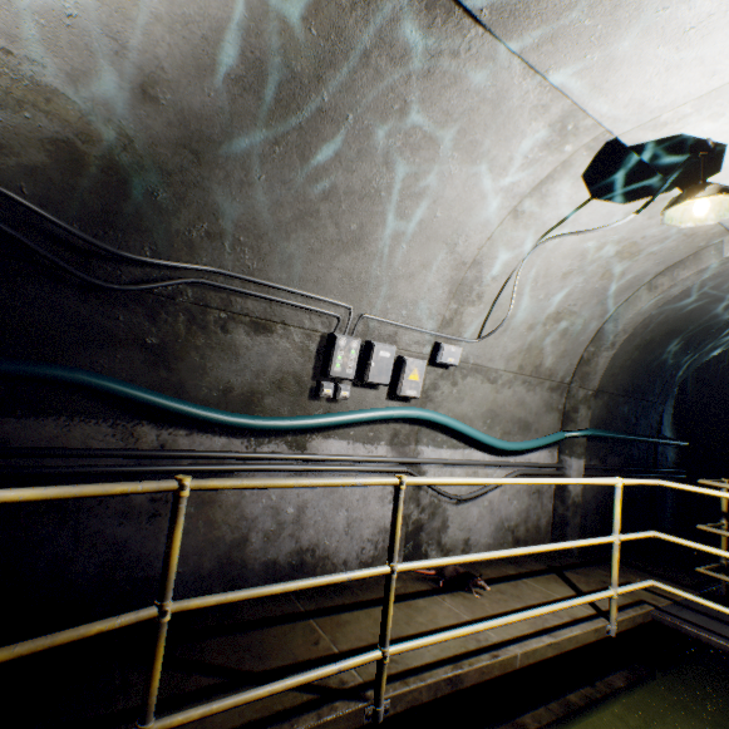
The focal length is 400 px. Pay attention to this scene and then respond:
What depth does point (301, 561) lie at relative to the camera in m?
3.55

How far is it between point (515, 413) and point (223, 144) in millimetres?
4262

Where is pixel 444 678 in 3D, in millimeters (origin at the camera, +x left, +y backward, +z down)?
(-508, -2568, 1991)

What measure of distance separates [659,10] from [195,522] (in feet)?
13.7

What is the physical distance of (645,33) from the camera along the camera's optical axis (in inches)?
84.6

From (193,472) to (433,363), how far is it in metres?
2.54

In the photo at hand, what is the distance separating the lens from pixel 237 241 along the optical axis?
2.95 metres

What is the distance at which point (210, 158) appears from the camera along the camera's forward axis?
8.48ft

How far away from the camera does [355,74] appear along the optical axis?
97.1 inches

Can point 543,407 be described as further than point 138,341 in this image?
Yes

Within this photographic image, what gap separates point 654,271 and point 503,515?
11.2 feet

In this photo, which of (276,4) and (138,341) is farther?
(138,341)

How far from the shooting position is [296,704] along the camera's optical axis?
217 cm

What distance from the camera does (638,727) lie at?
12.0ft

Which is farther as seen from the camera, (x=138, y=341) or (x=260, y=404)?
(x=260, y=404)

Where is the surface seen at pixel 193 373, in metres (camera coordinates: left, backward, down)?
(1.29, -3.00, 0.07)

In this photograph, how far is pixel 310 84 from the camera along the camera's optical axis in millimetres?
2458

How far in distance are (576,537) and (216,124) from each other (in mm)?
6072

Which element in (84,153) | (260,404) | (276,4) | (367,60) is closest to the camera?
(276,4)

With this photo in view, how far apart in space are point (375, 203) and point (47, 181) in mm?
2144

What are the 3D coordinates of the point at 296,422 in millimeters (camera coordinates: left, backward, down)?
(568, -3347, 484)

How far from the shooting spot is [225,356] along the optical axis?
3125mm

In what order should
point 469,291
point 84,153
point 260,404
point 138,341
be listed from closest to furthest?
point 84,153 < point 138,341 < point 260,404 < point 469,291
